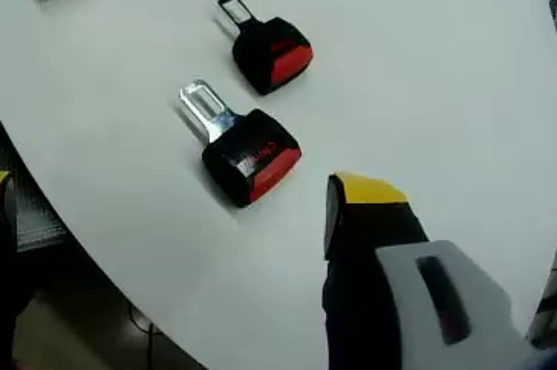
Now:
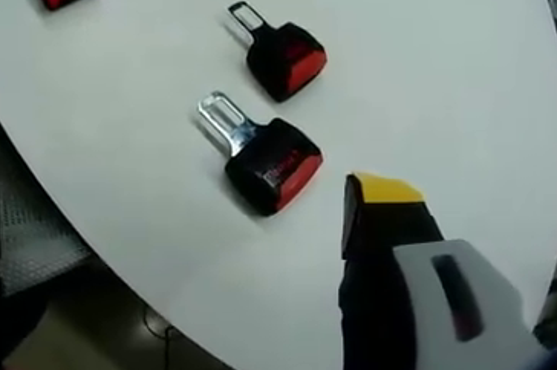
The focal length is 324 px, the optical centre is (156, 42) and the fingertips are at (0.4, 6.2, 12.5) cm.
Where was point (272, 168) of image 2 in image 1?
[247, 157]
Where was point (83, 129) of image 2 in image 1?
[68, 112]
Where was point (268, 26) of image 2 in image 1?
[255, 20]
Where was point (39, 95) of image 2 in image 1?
[29, 78]
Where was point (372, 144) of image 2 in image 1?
[357, 141]
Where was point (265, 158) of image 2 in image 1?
[241, 147]
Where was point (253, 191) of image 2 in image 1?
[228, 181]
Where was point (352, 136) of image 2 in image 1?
[336, 132]
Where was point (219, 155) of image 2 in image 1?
[197, 142]
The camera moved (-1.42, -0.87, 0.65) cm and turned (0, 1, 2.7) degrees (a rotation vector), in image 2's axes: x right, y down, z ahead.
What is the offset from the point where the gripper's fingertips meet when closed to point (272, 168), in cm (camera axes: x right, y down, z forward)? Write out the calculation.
Same point in image 1: (247, 157)
Lens distortion: too large to triangulate
Depth ≈ 17.6 cm
Right of the camera ≈ 7.0 cm
Down from the camera ≈ 7.6 cm
Offset = (right, down, depth) − fingertips = (7.0, 7.6, 17.6) − (0.4, 6.2, 12.5) = (6.6, 1.4, 5.1) cm
Between the fingers? no
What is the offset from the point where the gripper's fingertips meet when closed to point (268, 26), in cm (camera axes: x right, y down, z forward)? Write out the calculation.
Same point in image 1: (255, 20)
Lens distortion: small
Corrected for the turn = (255, 20) rotated by (0, -1, -2.7) degrees = (248, 16)
Parallax in x = 248 − 268 = -20 px
Pixels from centre = 248 − 156 = 92 px
Depth = (focal length × move right − pixels from centre × move ahead) / parallax = (324 × (-1.42) − 92 × 0.65) / (-20) = (-460.08 − 59.8) / (-20) = -519.88 / (-20) = 26.0 cm
Right of the camera ≈ 9.4 cm
Down from the camera ≈ -1.3 cm
Offset = (right, down, depth) − fingertips = (9.4, -1.3, 26.0) − (0.4, 6.2, 12.5) = (9.0, -7.5, 13.5) cm
Between the fingers? no
